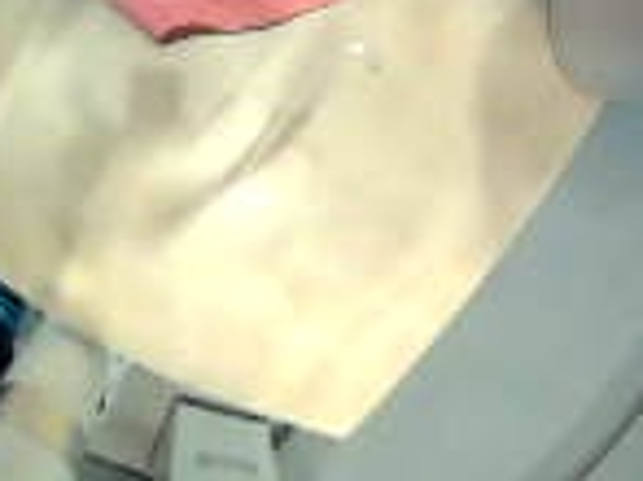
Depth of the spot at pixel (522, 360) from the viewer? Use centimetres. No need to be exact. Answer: 66
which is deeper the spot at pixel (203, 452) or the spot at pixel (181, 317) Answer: spot at pixel (203, 452)
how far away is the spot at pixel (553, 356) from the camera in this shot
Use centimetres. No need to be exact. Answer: 60
